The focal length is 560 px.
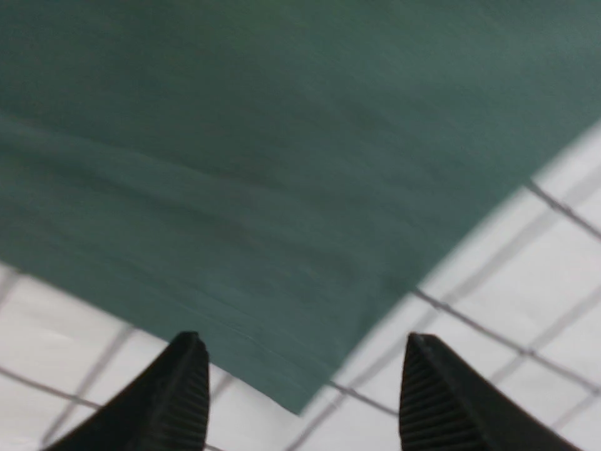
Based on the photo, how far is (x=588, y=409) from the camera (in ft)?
0.947

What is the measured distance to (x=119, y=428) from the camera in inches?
3.07

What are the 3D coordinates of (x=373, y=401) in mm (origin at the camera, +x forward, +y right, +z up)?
(270, 35, -84)

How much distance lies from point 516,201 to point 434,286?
1.89 inches

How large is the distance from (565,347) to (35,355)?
237mm

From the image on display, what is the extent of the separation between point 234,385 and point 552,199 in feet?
0.513

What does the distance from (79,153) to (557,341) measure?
0.221 meters

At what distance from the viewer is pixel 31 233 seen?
0.212m

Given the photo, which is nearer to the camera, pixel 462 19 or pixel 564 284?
pixel 462 19

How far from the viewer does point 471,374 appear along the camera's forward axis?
0.317 ft

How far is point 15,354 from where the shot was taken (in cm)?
23.9

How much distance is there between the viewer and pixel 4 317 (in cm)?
23.0

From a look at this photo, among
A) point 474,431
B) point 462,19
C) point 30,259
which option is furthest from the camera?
point 30,259

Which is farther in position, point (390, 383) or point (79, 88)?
point (390, 383)

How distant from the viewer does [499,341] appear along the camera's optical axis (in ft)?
0.850

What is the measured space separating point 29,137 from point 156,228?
5.4cm

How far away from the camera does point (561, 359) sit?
26.9 cm

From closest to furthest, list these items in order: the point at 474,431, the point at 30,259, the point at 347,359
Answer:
the point at 474,431 → the point at 30,259 → the point at 347,359

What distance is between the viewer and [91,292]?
0.743ft

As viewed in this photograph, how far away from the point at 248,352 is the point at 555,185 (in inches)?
5.64

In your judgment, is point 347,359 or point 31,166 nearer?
point 31,166

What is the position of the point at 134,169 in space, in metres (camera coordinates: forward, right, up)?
(0.203, -0.060, 0.020)

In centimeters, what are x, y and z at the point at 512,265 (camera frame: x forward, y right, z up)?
(23.8, 8.8, -1.7)
